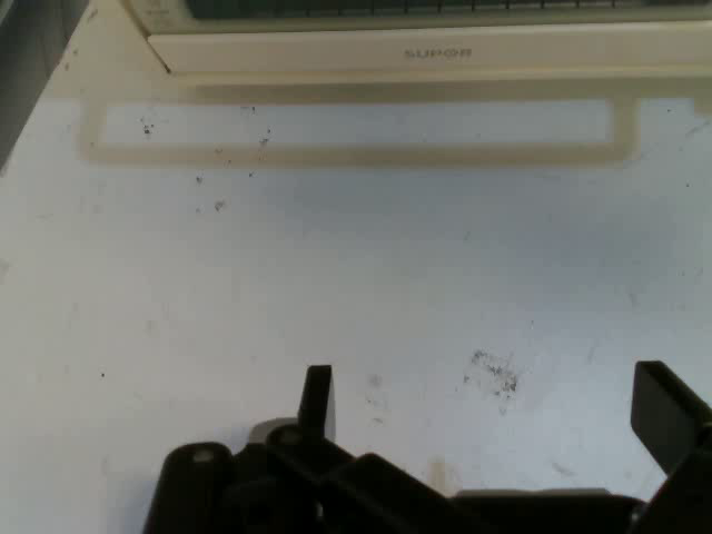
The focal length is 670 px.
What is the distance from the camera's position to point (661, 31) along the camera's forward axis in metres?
0.385

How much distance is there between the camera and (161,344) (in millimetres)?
420

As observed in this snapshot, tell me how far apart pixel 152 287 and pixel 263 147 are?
4.61 inches

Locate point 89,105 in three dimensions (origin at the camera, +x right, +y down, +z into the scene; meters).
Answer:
(-0.188, -0.113, 0.477)

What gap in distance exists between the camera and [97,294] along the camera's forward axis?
1.425 feet

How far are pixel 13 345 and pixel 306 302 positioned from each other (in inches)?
7.41

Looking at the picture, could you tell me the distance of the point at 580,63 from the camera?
16.26 inches

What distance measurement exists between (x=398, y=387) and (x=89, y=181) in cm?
25.0

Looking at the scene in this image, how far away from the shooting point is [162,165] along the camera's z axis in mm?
457

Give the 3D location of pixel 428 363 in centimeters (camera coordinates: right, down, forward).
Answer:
(4.3, 5.8, 39.8)

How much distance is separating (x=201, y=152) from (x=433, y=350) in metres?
0.205

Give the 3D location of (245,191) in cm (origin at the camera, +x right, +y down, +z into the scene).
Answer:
(-7.4, -4.9, 44.4)

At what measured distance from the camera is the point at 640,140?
0.424 metres

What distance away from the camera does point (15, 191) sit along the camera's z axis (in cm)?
46.3

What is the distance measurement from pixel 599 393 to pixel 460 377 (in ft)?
0.255

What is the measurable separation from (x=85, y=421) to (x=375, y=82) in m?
0.285

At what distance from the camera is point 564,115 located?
0.435 meters

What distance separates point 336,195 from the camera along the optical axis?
0.436m
